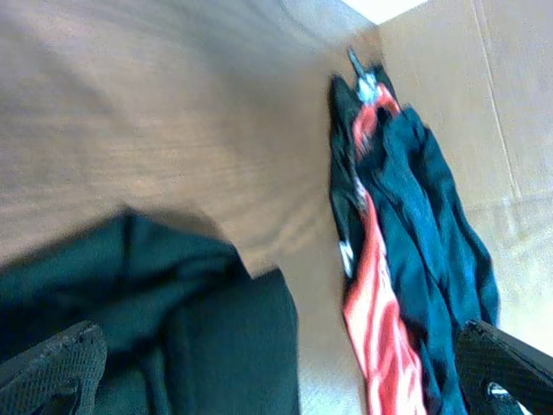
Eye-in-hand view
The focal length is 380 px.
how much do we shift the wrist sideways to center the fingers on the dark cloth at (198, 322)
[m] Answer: The left-right offset of the dark cloth at (198, 322) with respect to the end effector is 0.040 m to the left.
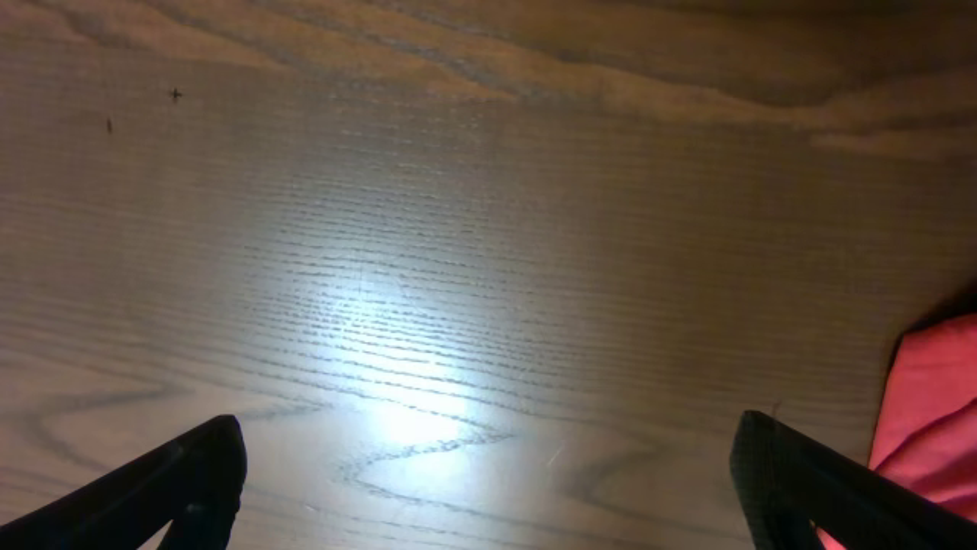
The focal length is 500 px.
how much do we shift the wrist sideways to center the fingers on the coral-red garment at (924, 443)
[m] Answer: The left-right offset of the coral-red garment at (924, 443) with respect to the end effector is 0.242 m to the right.
